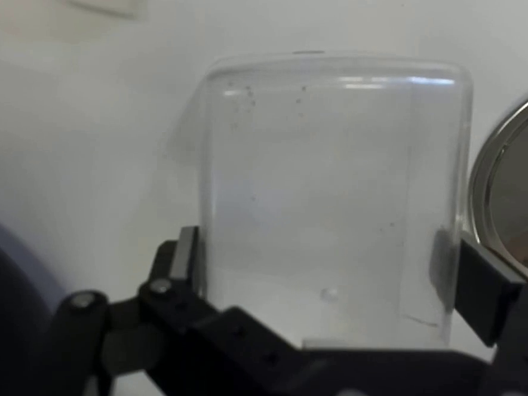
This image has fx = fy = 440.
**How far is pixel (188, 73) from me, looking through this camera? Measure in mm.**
182 mm

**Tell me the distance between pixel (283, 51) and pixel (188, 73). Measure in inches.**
1.6 in

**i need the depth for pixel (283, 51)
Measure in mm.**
180 mm

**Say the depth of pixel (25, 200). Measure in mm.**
196 mm

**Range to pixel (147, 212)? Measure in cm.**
19.8 cm

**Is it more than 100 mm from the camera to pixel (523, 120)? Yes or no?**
Yes

